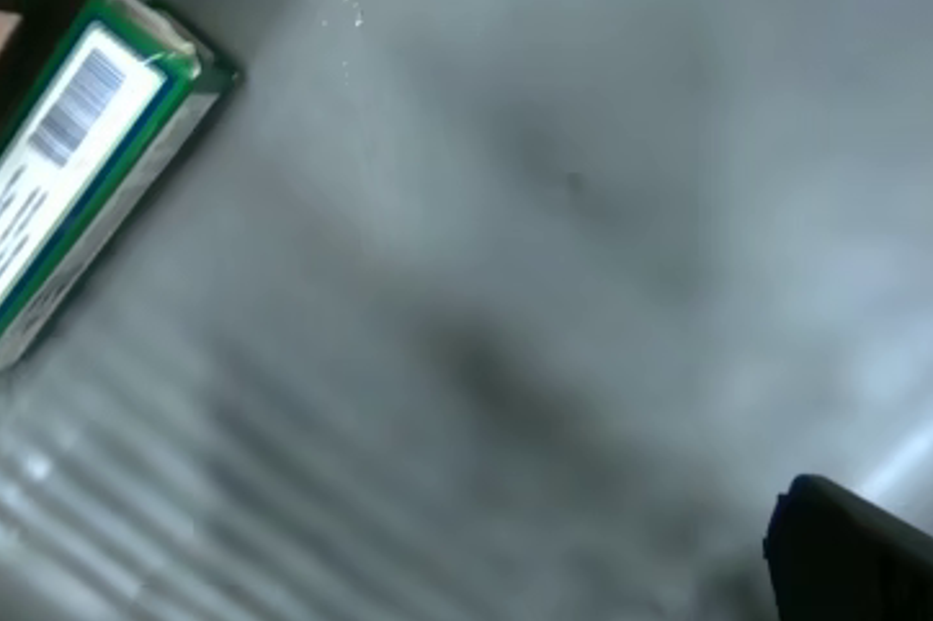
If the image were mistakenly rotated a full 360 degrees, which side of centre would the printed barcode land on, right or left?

left

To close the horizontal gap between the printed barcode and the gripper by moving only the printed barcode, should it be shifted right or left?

right

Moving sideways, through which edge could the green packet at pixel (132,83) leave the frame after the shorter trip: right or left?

left

